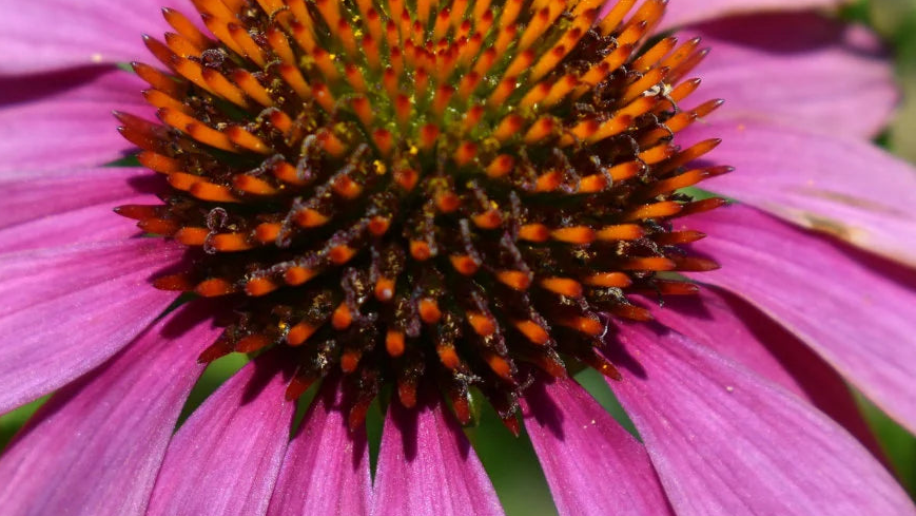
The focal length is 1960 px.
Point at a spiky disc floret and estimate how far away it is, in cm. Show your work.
Location: (421, 145)
Edges: (148, 95), (713, 199)
Span in pixels = sqrt((713 - 148)^2 + (199 - 95)^2) = 574 px
Physical span ≈ 3.5 cm
Distance = focal length * physical span / span in pixels = 1960 * 3.5 / 574 = 12.0 cm
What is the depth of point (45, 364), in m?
0.116
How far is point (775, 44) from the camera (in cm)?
14.0
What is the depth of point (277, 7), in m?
0.123
